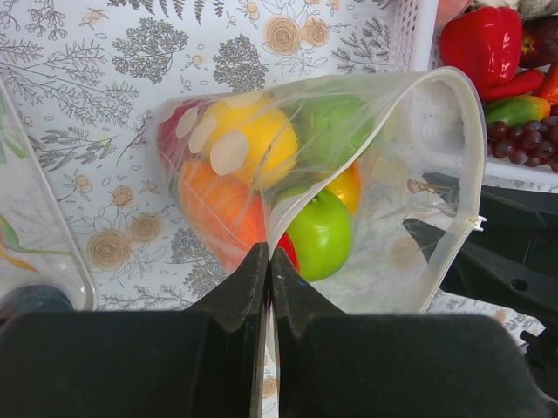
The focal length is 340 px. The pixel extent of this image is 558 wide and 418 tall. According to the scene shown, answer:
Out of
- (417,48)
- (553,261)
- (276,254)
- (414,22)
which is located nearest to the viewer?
(276,254)

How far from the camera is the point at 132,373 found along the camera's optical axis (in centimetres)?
3.0

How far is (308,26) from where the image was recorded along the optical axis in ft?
1.235

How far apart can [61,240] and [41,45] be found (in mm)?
176

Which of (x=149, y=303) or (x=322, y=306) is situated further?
(x=149, y=303)

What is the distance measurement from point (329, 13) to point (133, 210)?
304mm

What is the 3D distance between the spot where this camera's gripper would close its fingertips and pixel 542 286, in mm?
188

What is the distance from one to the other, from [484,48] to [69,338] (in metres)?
0.469

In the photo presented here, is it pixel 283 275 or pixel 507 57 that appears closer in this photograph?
pixel 283 275

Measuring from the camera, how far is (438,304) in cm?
50.7

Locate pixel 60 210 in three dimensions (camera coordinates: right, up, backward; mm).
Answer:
(-201, 2, -322)

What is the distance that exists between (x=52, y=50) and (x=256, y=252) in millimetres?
302

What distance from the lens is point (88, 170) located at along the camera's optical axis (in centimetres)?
32.4

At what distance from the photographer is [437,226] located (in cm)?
23.3

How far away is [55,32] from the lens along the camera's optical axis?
30.0 centimetres

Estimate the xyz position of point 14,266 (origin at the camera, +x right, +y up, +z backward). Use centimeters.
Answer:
(-23.7, -4.9, -31.0)

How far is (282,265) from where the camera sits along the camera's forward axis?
114 mm

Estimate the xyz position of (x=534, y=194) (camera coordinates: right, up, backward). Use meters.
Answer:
(0.187, 0.013, -0.240)

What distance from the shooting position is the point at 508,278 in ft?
0.728

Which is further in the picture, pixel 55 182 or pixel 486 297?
pixel 55 182

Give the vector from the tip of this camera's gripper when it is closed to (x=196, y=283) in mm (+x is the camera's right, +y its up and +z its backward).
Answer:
(-82, -60, -227)

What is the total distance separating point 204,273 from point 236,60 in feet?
0.758

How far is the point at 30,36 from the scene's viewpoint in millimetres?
294

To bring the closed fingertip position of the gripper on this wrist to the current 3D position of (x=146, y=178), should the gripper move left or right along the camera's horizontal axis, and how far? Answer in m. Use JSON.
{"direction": "left", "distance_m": 0.125}

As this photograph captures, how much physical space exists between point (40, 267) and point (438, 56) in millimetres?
511

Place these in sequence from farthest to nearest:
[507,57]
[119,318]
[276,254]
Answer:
1. [507,57]
2. [276,254]
3. [119,318]

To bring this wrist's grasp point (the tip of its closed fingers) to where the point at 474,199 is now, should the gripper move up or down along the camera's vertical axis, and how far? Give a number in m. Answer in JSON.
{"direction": "up", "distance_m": 0.026}
